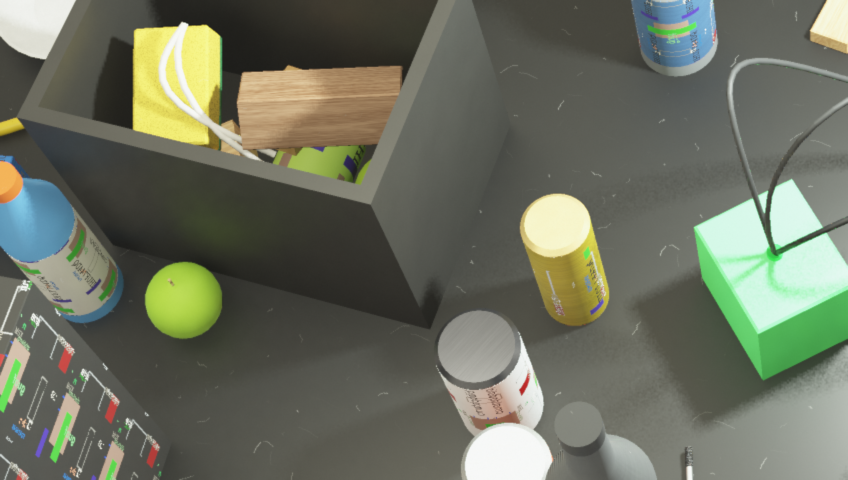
Could you tell me how far apart the can at <487, 370> and the sponge at <197, 78> really are in m? Roughly is fine.
Looks like 0.3 metres.
Need depth of the can at <487, 370> from the camera. Answer in m. Roughly is fine.
1.4 metres, roughly.
The bottle at <56, 248> is how far from the camera in m? Roughly is fine.
1.5 metres from the camera.
Checking: how far is the sponge at <197, 78> from my camera right now in m? Roughly is fine.
The camera is 1.5 metres from the sponge at <197, 78>.
I'd like the distance from the camera to the surface at <347, 171>. Answer in m. Roughly is fine.
Around 1.6 metres.
So how far away from us is the surface at <678, 97> in this picture in m? Roughly is fine.
The surface at <678, 97> sits about 1.6 metres away.
How far back from the lens is the surface at <126, 461> in m? Roughly is fine.
1.5 metres from the camera.
i need the depth for the surface at <239, 50>
Answer in m. Roughly is fine.
Maybe 1.7 metres.
